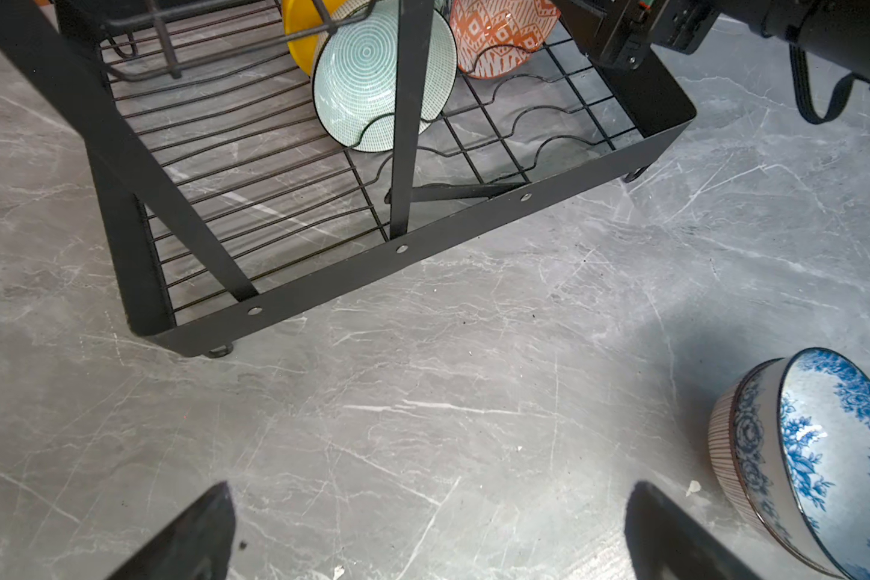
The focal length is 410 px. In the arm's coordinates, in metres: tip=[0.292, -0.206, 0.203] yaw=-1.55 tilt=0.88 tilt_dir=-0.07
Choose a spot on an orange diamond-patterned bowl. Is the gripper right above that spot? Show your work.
Orange diamond-patterned bowl: at (505, 18)
Going straight down, the gripper lands at: (397, 477)
Offset right in the image ≈ 0.090 m
Offset up in the image ≈ 0.370 m
Image right, in the arm's axes = (cos(yaw), sin(yaw)) = (cos(-1.55), sin(-1.55)) = (0.021, -1.000)
Image up, in the arm's axes = (-sin(yaw), cos(yaw)) = (1.000, 0.021)
Move = offset right × image right + offset up × image up = 0.090 × (0.021, -1.000) + 0.370 × (1.000, 0.021) = (0.372, -0.082) m
Target = tip + move = (0.292, -0.206) + (0.372, -0.082) = (0.664, -0.288) m
Length of the move = √(0.372² + (-0.082)²) = 0.381 m
Lined up (within 0.02 m)? 0.381 ≥ 0.02, so no
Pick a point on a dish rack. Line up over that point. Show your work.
Dish rack: at (252, 218)
Going straight down, the gripper lands at: (397, 477)
Offset right in the image ≈ -0.118 m
Offset up in the image ≈ 0.174 m
Image right, in the arm's axes = (cos(yaw), sin(yaw)) = (cos(-1.55), sin(-1.55)) = (0.021, -1.000)
Image up, in the arm's axes = (-sin(yaw), cos(yaw)) = (1.000, 0.021)
Move = offset right × image right + offset up × image up = -0.118 × (0.021, -1.000) + 0.174 × (1.000, 0.021) = (0.172, 0.122) m
Target = tip + move = (0.292, -0.206) + (0.172, 0.122) = (0.464, -0.084) m
Length of the move = √(0.172² + 0.122²) = 0.211 m
Lined up to begin with (within 0.02 m)? 0.211 ≥ 0.02, so no
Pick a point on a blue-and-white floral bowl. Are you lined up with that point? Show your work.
Blue-and-white floral bowl: at (814, 467)
Going straight down, the gripper lands at: (397, 477)
Offset right in the image ≈ 0.279 m
Offset up in the image ≈ 0.004 m
Image right, in the arm's axes = (cos(yaw), sin(yaw)) = (cos(-1.55), sin(-1.55)) = (0.021, -1.000)
Image up, in the arm's axes = (-sin(yaw), cos(yaw)) = (1.000, 0.021)
Move = offset right × image right + offset up × image up = 0.279 × (0.021, -1.000) + 0.004 × (1.000, 0.021) = (0.010, -0.279) m
Target = tip + move = (0.292, -0.206) + (0.010, -0.279) = (0.302, -0.485) m
Length of the move = √(0.010² + (-0.279)²) = 0.279 m
Lined up (within 0.02 m)? 0.279 ≥ 0.02, so no
